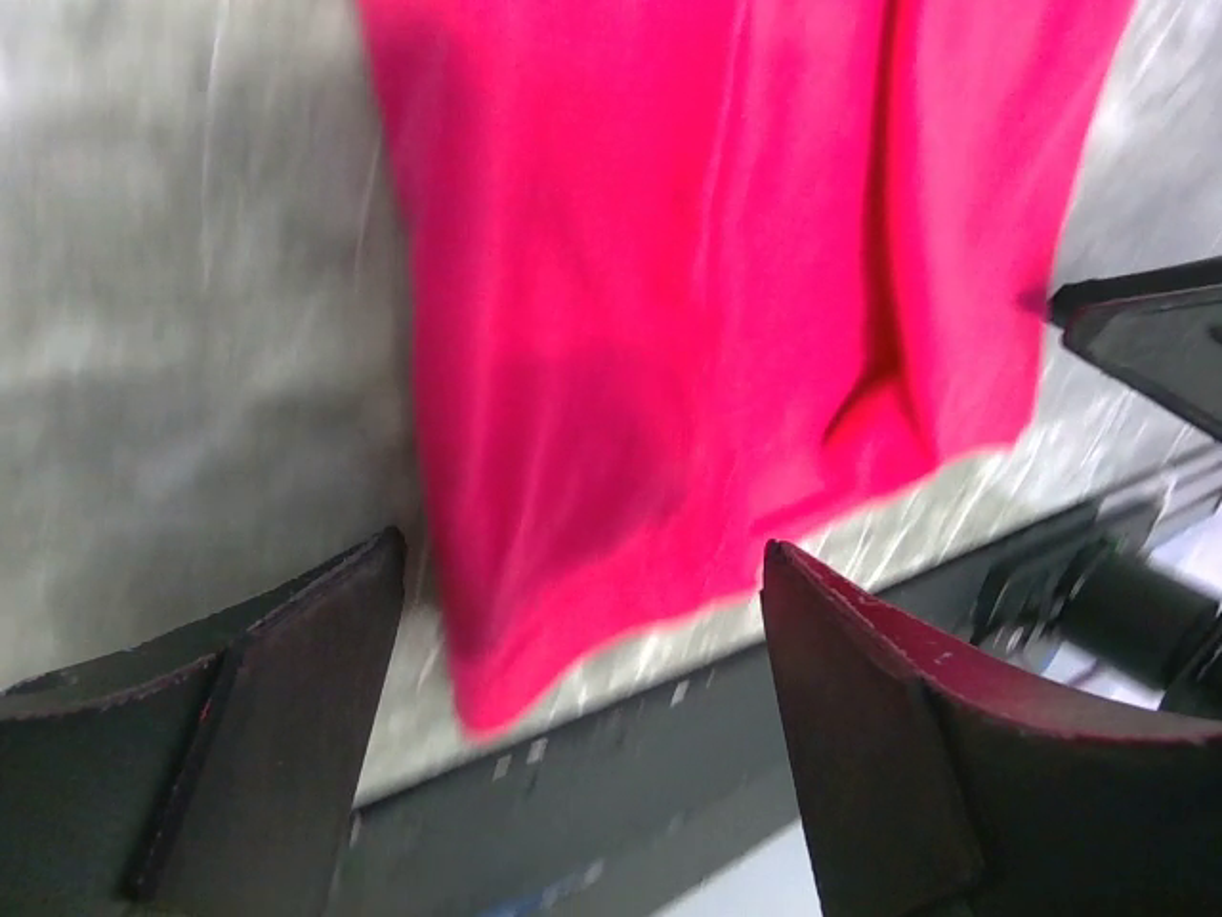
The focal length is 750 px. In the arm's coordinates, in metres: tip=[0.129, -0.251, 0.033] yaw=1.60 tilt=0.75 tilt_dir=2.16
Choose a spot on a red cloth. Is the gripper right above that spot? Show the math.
Red cloth: at (736, 239)
Spot straight below the gripper: (538, 519)
Offset right in the image ≈ 0.056 m
Offset up in the image ≈ 0.050 m
Image right, in the arm's axes = (cos(yaw), sin(yaw)) = (cos(1.60), sin(1.60)) = (-0.029, 1.000)
Image up, in the arm's axes = (-sin(yaw), cos(yaw)) = (-1.000, -0.029)
Move = offset right × image right + offset up × image up = 0.056 × (-0.029, 1.000) + 0.050 × (-1.000, -0.029) = (-0.052, 0.055) m
New position = tip + move = (0.129, -0.251) + (-0.052, 0.055) = (0.077, -0.196) m
Distance to move = √((-0.052)² + 0.055²) = 0.076 m
Lined up (within 0.02 m)? 0.076 ≥ 0.02, so no
